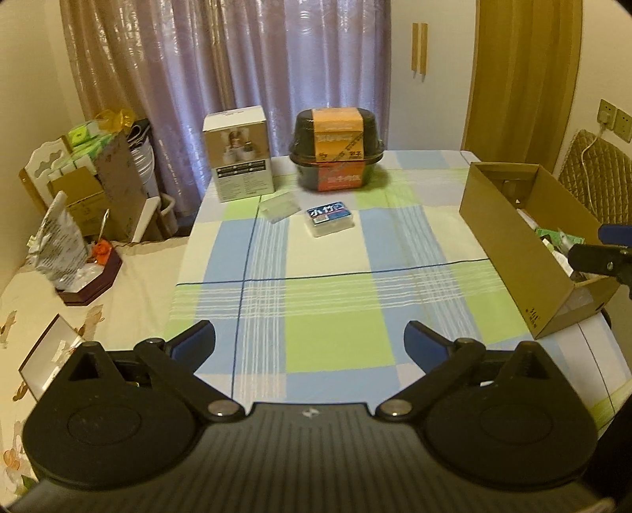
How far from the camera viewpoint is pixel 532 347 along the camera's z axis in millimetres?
76

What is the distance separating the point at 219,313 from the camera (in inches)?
17.40

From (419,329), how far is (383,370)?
10.74 inches

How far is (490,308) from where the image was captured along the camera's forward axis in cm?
41.0

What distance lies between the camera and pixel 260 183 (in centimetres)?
65.0

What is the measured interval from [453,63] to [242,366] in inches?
39.78

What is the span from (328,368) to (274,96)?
1.468 meters

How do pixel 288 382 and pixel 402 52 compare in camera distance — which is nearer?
pixel 288 382

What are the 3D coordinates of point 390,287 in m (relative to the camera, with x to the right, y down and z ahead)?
(0.128, 0.057, 0.462)

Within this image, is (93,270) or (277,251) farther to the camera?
(93,270)

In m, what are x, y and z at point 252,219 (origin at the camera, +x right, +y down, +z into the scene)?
(-0.121, -0.068, 0.608)

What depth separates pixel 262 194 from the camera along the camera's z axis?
2.196ft

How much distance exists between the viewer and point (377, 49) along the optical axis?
1250 mm

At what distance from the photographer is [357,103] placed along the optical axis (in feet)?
4.850

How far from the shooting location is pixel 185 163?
162.9 centimetres

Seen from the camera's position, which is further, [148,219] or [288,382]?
[148,219]

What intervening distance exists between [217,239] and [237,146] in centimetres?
19.7

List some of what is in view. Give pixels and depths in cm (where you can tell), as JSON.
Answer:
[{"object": "carton", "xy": [510, 245], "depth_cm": 41.4}, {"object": "white box", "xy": [239, 154], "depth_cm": 58.6}, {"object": "blue-labelled pack", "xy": [329, 219], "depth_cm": 54.8}, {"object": "black tub", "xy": [337, 150], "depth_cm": 57.7}, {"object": "checked cloth", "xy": [332, 300], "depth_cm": 45.1}, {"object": "clear case", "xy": [279, 207]}]
